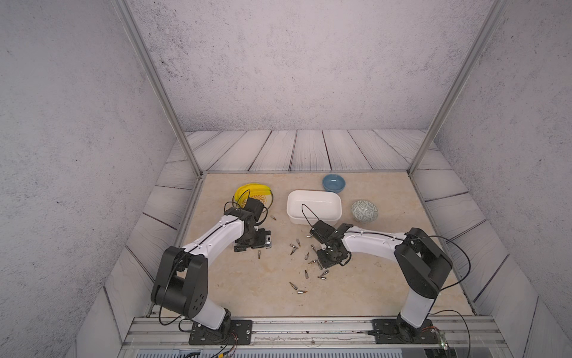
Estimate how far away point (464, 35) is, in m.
0.79
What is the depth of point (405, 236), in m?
0.52
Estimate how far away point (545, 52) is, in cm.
60.0
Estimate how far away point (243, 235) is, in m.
0.64
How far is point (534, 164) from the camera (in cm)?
63.1
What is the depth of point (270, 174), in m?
1.23
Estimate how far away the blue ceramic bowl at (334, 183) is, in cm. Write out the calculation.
Edge pixels: (322, 183), (345, 183)
True span ~ 11.6 cm
Apparent span = 345 - 322 = 23 px
Focal length ~ 230 px
Depth = focal length * true span / apparent span = 230 * 11.6 / 23 = 116.0 cm
